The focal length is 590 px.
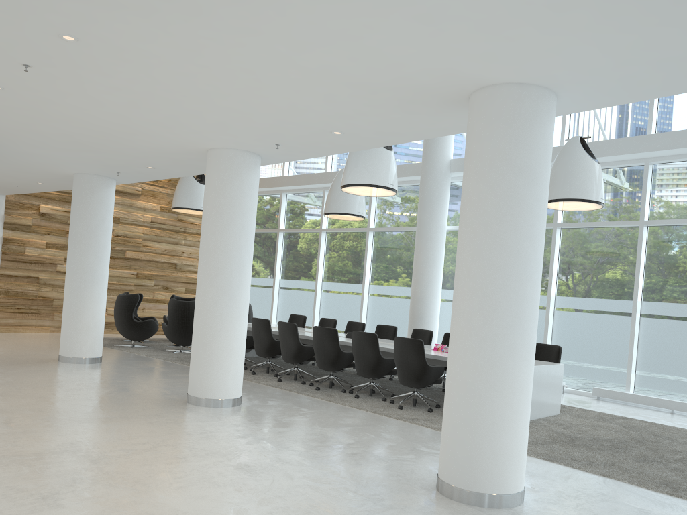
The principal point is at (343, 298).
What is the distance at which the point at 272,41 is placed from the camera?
156 inches

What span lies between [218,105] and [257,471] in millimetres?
3260

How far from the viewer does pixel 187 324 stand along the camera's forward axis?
1207 cm

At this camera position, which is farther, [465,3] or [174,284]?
[174,284]

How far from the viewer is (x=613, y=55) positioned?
3.75m

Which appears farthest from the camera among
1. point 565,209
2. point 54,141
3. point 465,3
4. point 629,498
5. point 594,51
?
point 565,209

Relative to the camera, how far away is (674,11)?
3.16m

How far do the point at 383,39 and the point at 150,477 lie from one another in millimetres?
3461

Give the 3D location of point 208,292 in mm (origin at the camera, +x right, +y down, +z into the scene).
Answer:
(-1616, -80, 7111)

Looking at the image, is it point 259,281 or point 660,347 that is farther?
point 259,281

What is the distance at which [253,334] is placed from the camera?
10.2 metres

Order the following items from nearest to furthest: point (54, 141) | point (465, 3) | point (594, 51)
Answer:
point (465, 3), point (594, 51), point (54, 141)

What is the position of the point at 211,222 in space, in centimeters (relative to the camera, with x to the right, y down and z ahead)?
(-158, -91, 712)

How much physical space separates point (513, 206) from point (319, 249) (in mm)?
11589

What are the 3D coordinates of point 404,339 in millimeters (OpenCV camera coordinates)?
(821, 548, 7955)

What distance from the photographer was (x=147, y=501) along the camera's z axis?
12.8 ft

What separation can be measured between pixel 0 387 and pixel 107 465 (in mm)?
3589

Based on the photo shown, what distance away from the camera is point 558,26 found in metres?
3.43

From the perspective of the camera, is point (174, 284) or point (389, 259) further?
point (174, 284)

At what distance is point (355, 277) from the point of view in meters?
15.1

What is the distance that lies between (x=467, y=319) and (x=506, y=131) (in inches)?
55.2

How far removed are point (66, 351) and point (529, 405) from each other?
7870 mm

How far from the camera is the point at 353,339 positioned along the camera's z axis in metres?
8.70
